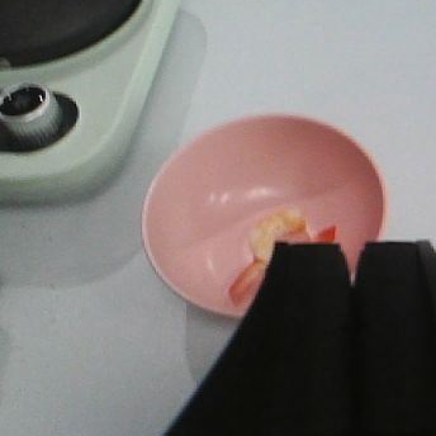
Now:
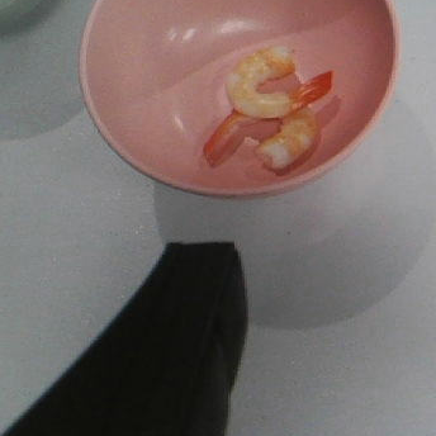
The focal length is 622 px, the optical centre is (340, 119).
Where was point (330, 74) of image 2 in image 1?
[333, 227]
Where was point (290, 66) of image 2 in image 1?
[302, 224]
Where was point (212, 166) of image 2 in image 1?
[235, 304]
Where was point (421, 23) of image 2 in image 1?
[406, 193]
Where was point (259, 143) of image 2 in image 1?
hidden
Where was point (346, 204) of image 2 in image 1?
hidden
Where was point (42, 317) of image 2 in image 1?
out of view
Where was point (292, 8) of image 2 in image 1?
[303, 179]
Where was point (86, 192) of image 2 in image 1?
[129, 330]
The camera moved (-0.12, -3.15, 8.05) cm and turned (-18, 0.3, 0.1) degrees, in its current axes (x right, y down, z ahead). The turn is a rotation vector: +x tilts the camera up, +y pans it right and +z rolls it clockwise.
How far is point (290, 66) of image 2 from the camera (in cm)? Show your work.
Same point in image 1: (302, 224)
Lens distortion: small
With the camera's turn undone = (302, 224) rotated by (18, -0.3, -0.1) degrees = (299, 27)
Parallax in y = 27 - 66 = -39 px
Pixels from centre = 27 - 119 = -92 px
Depth = (focal length * move down - pixels from centre * move ahead) / parallax = (622 * (-3.15) - (-92) * 8.05) / (-39) = (-1959.3 - (-740.6)) / (-39) = -1218.7 / (-39) = 31.2 cm
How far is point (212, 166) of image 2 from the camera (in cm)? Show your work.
Same point in image 1: (235, 304)
Lens distortion: small
With the camera's turn undone = (235, 304) rotated by (18, -0.3, -0.1) degrees = (236, 104)
Parallax in y = 104 - 166 = -62 px
Pixels from centre = 104 - 119 = -15 px
Depth = (focal length * move down - pixels from centre * move ahead) / parallax = (622 * (-3.15) - (-15) * 8.05) / (-62) = (-1959.3 - (-120.75)) / (-62) = -1838.55 / (-62) = 29.7 cm
